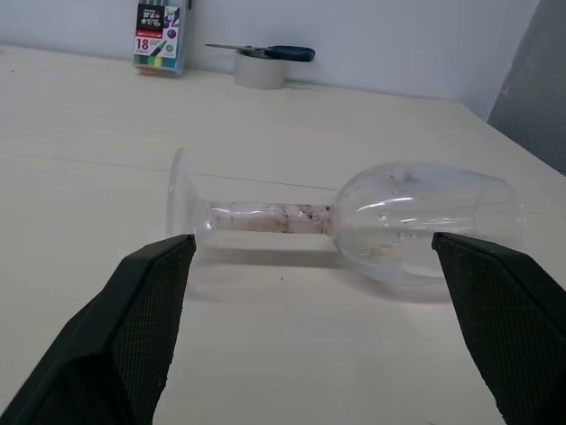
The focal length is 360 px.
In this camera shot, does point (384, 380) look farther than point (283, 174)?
No

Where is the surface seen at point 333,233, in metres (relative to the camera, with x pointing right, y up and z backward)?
(0.026, -0.011, -0.188)

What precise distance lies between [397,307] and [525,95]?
54.8 cm

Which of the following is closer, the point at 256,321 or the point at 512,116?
the point at 256,321

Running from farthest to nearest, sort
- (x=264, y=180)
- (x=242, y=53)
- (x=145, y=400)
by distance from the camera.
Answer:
(x=242, y=53)
(x=264, y=180)
(x=145, y=400)

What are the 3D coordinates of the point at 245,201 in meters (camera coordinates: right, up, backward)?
(-0.028, 0.008, -0.258)

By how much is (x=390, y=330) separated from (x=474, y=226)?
2.61 inches

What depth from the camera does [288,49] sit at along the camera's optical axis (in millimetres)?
545

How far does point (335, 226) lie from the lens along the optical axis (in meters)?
0.186

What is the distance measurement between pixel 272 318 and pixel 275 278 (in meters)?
0.027

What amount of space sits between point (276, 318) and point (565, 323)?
0.412 feet

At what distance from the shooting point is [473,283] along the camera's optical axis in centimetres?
8.4

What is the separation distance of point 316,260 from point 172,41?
43.5cm

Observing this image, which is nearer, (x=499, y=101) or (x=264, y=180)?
(x=264, y=180)

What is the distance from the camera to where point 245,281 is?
189 mm

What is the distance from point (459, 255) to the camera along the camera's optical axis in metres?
0.091

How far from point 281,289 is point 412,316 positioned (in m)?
0.068

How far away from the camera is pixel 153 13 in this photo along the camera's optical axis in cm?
49.6

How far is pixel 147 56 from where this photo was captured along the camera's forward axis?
0.502m

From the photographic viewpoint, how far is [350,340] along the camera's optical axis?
165mm

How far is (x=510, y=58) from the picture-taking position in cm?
61.5

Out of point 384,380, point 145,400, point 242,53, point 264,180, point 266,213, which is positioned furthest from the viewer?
point 242,53

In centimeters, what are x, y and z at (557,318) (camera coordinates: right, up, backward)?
(4.8, -1.9, -6.2)
